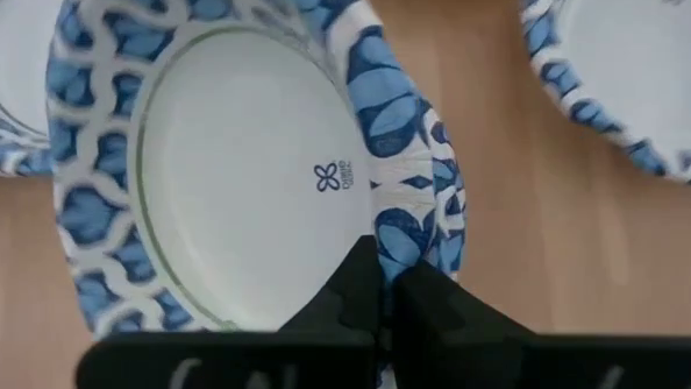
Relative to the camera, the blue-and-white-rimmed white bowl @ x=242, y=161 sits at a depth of 15.5 centimetres.
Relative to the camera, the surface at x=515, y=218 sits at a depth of 22.4 centimetres.
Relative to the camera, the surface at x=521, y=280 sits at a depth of 21.8 centimetres.
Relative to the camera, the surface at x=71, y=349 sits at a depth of 22.2 centimetres.
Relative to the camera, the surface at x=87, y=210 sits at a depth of 15.1 centimetres.
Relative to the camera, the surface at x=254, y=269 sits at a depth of 16.0 centimetres.
